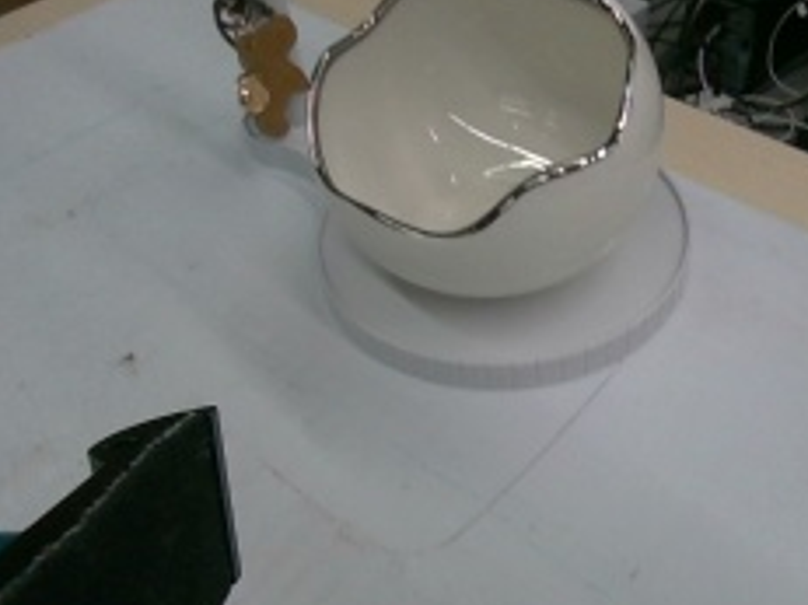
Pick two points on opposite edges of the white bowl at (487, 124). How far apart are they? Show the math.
True size: about 12.9 cm
Opposite edges: (313, 141), (659, 141)
Size in pixels = 659 - 313 = 346 px
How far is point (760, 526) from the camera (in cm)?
26.4
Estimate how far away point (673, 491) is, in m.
0.274
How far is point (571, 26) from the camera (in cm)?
27.0
